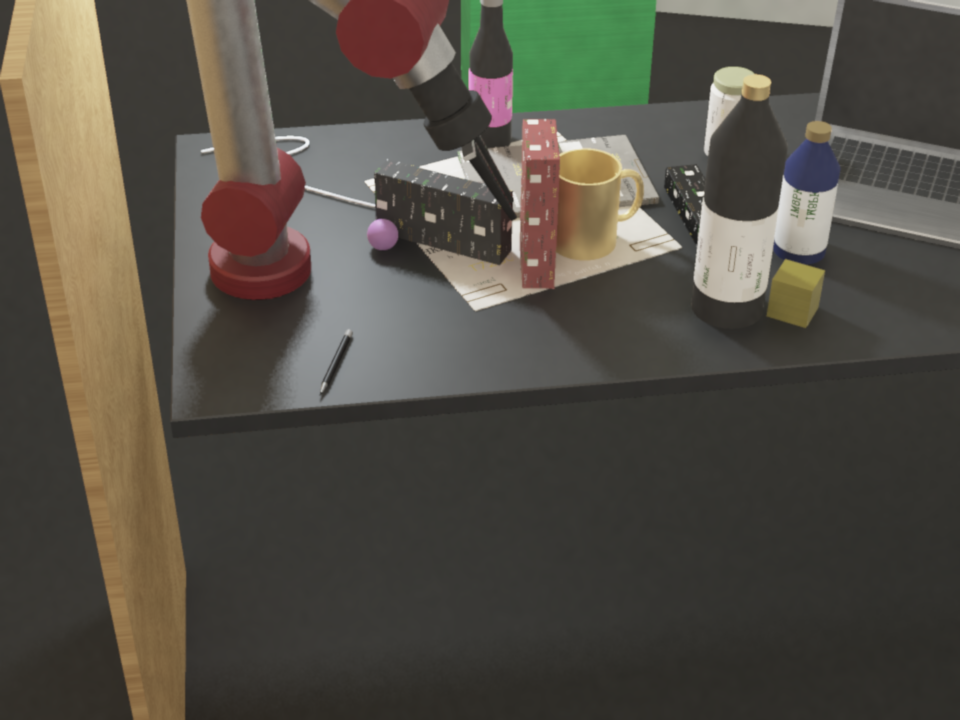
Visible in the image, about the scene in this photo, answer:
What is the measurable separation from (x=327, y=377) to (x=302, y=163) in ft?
1.60

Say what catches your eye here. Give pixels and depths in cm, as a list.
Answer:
- pen (336,360): 180.2 cm

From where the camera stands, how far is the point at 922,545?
9.316 feet

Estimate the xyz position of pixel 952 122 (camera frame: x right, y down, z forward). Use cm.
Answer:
(65.6, -33.0, 214.7)

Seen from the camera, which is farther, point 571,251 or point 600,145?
point 600,145

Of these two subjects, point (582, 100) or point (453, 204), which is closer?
point (453, 204)

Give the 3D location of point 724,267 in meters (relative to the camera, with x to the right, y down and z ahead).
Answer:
(0.287, -0.109, 1.816)

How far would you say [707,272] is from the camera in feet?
6.02

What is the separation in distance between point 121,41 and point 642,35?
1722 millimetres

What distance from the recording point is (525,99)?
3.39 m

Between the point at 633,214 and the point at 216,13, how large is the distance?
0.61 metres

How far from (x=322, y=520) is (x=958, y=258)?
1.34 m

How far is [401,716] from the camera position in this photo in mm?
2527

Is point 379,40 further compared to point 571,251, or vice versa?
point 571,251

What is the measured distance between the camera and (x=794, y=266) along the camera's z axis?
1.88 metres

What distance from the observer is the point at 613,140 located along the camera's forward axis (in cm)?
219.0

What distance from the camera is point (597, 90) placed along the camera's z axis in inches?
133.99

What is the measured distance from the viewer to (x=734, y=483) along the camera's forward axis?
2965mm
